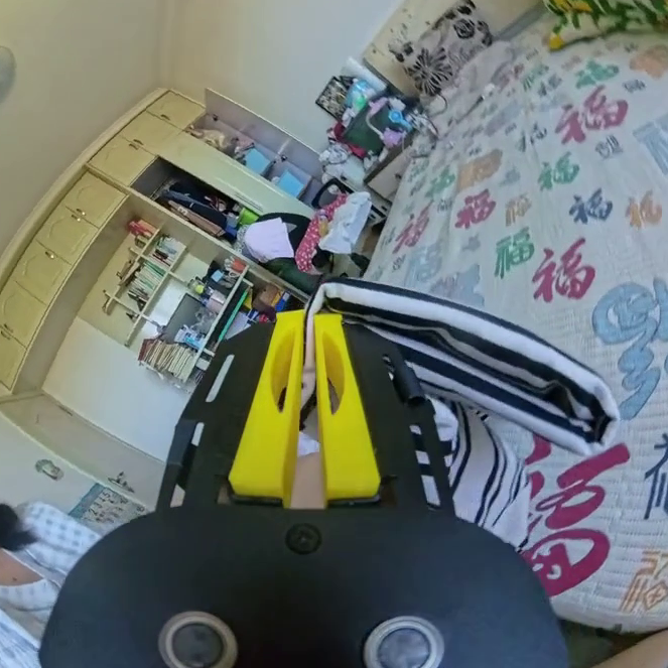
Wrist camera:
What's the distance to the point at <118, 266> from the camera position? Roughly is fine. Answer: roughly 2.2 m
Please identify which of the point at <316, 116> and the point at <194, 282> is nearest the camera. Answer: the point at <316, 116>
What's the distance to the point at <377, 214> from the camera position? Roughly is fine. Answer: roughly 2.1 m
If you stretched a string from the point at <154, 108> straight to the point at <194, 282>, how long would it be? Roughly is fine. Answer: roughly 1.9 m
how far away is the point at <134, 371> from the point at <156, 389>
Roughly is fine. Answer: roughly 0.3 m
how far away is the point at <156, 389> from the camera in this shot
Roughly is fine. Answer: roughly 2.3 m
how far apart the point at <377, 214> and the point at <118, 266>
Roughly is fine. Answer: roughly 2.5 m
